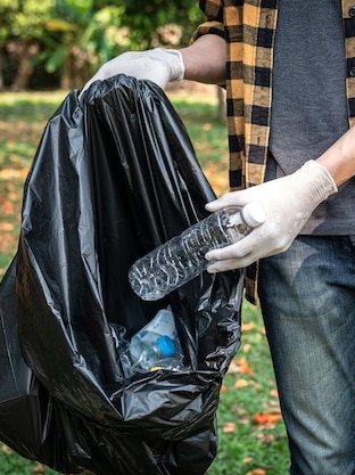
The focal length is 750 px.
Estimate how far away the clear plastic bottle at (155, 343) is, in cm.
167.7
